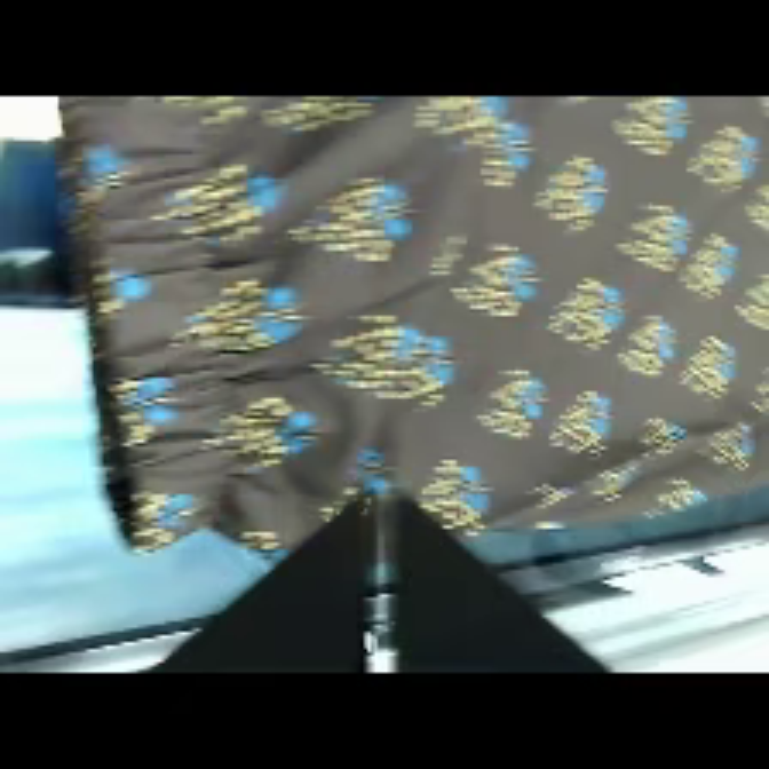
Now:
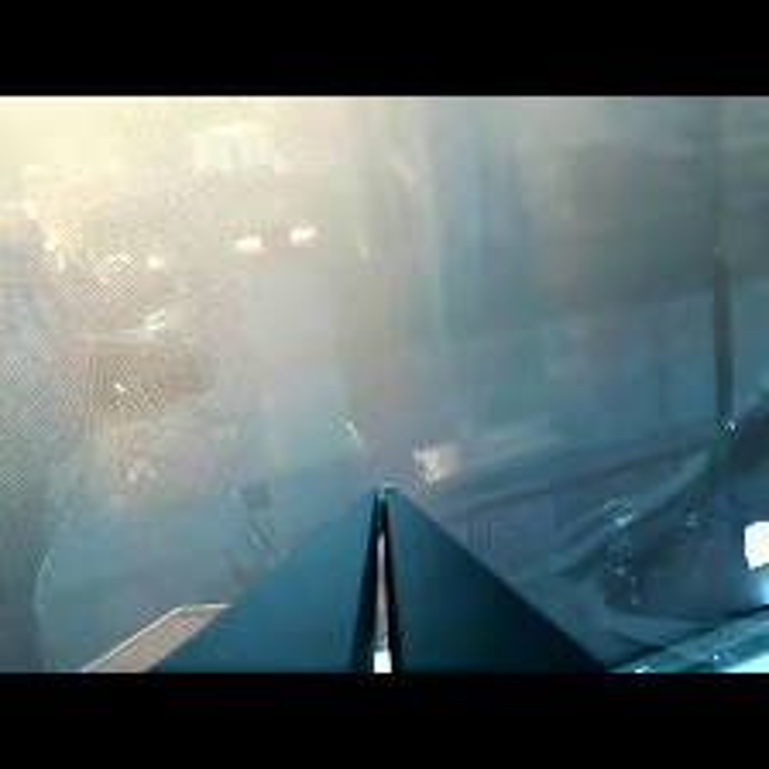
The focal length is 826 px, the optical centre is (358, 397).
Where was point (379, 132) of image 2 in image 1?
out of view
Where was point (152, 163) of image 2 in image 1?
out of view
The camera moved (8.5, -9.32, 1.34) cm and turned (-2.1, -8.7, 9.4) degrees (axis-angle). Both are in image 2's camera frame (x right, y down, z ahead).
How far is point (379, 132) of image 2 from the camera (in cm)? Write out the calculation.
Match in image 1: out of view, so can't triangulate
Depth by eye ~ 29.8 cm
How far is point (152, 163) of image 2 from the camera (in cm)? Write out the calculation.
Match in image 1: out of view, so can't triangulate
Depth by eye ~ 27.1 cm
